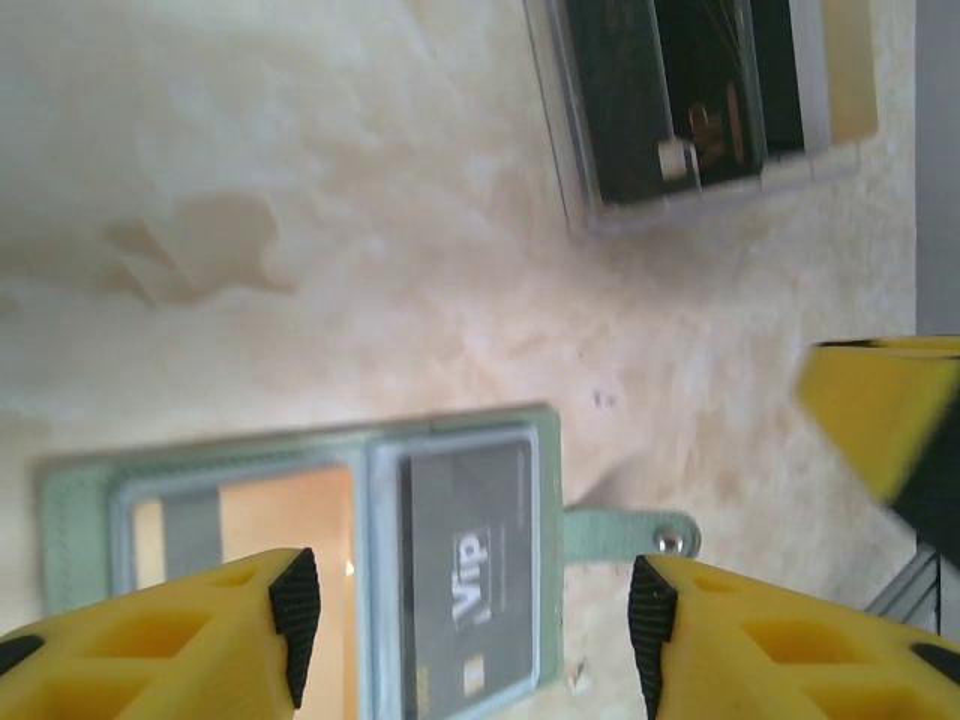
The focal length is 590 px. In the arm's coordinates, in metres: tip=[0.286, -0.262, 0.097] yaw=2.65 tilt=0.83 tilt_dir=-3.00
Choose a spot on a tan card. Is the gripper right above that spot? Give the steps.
Tan card: pixel (285, 525)
Going straight down, the gripper lands at: (282, 497)
Gap right in the image ≈ 0.001 m
Gap up in the image ≈ -0.008 m
Image right, in the arm's axes = (cos(yaw), sin(yaw)) = (cos(2.65), sin(2.65)) = (-0.882, 0.472)
Image up, in the arm's axes = (-sin(yaw), cos(yaw)) = (-0.472, -0.882)
Move = gap right · image right + gap up · image up = 0.001 · (-0.882, 0.472) + (-0.008) · (-0.472, -0.882) = (0.003, 0.008) m
Goal = tip + move = (0.286, -0.262) + (0.003, 0.008) = (0.289, -0.254) m
Length of the move = √(0.003² + 0.008²) = 0.009 m
Lined up (within 0.02 m)? 0.009 < 0.02, so yes
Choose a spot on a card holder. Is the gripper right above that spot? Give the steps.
Card holder: pixel (68, 525)
Going straight down, the gripper lands at: (282, 497)
Gap right in the image ≈ -0.045 m
Gap up in the image ≈ -0.001 m
Image right, in the arm's axes = (cos(yaw), sin(yaw)) = (cos(2.65), sin(2.65)) = (-0.882, 0.472)
Image up, in the arm's axes = (-sin(yaw), cos(yaw)) = (-0.472, -0.882)
Move = gap right · image right + gap up · image up = -0.045 · (-0.882, 0.472) + (-0.001) · (-0.472, -0.882) = (0.040, -0.020) m
Goal = tip + move = (0.286, -0.262) + (0.040, -0.020) = (0.326, -0.282) m
Length of the move = √(0.040² + (-0.020)²) = 0.045 m
Lined up (within 0.02 m)? 0.045 ≥ 0.02, so no
